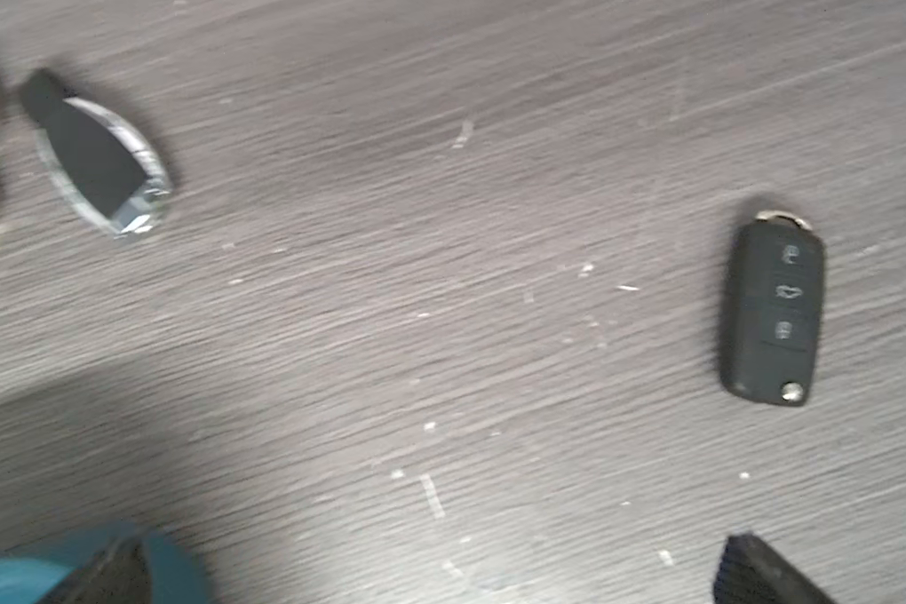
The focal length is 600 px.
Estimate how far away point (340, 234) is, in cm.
24.8
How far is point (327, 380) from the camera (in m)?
0.24
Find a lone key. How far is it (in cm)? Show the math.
Pixel: (772, 313)
Endpoints: (756, 402), (784, 210)
Size in the image = √((784 − 756)² + (402 − 210)²) = 194 px
Physical size ≈ 7.0 cm
Distance = focal length × physical size / size in the image = 600 × 7.0 / 194 = 21.6 cm
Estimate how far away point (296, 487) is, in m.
0.24
